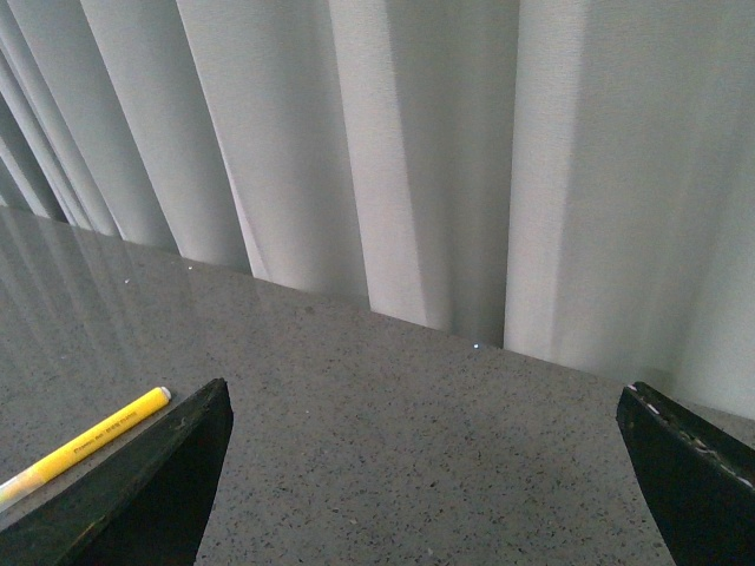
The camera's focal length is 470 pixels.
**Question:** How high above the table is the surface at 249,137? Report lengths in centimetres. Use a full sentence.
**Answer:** The surface at 249,137 is 16.6 centimeters above the table.

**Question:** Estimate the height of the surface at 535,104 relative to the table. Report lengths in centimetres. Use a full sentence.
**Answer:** The surface at 535,104 is 19.6 centimeters above the table.

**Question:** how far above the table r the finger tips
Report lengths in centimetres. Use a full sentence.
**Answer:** To bring its tips level with the table, the hand must descend 18.9 centimeters.

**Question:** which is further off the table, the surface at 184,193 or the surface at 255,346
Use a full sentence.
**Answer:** Of the surface at 184,193 and the surface at 255,346, the surface at 184,193 is higher.

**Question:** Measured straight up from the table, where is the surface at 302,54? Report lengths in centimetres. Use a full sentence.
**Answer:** Relative to the table, the height of the surface at 302,54 is 22.9 centimeters.

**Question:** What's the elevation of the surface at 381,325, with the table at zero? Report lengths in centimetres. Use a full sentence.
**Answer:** Measured up from the table, the surface at 381,325 is at 0.0 centimeters.

